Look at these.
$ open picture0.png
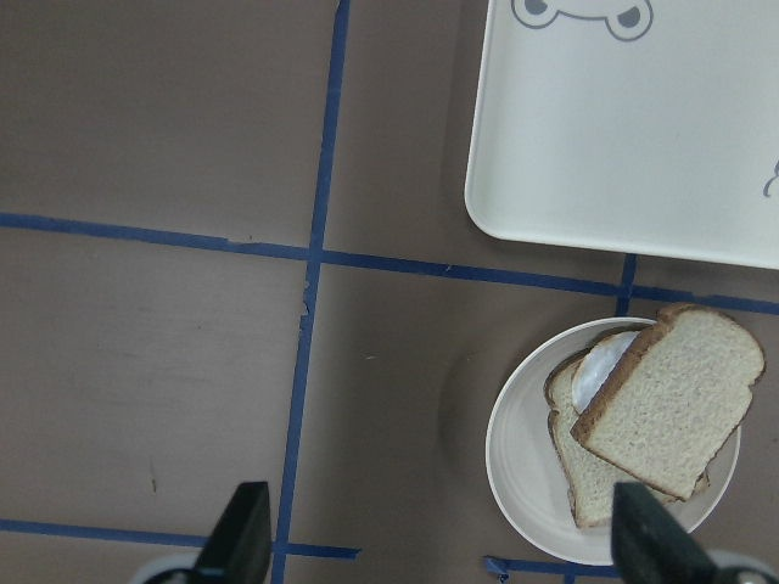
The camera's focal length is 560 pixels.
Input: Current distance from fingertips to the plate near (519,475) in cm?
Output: 30.2cm.
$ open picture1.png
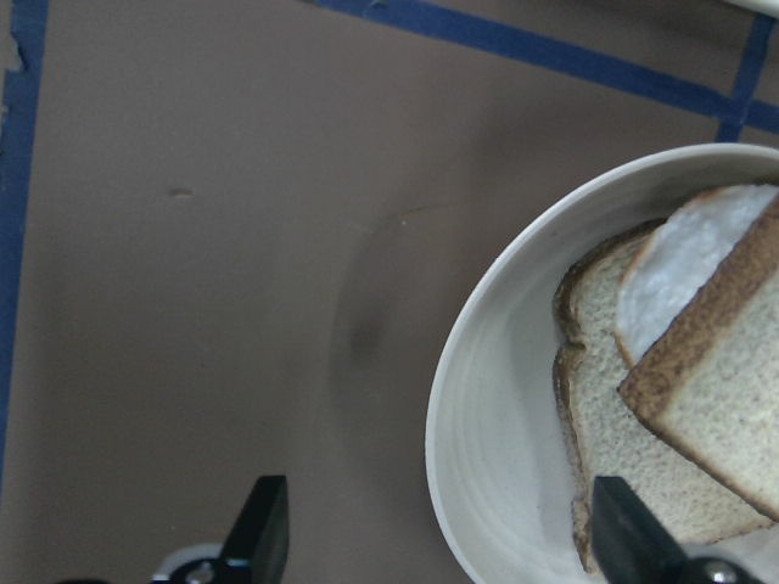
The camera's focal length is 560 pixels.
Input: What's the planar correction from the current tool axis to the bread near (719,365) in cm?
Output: Right: 8.8cm and up: 3.4cm.
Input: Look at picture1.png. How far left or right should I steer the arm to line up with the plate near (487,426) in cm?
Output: Right: 2.4cm.
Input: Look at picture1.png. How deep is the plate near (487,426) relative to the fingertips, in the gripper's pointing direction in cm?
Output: 5.6cm.
